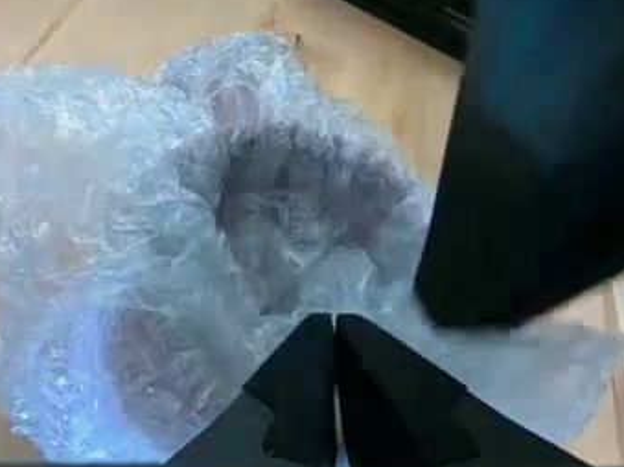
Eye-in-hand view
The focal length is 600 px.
crumpled wrap (x, y) - column 183, row 267
lens-to-surface at column 525, row 368 distance - 12.3 cm
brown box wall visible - no
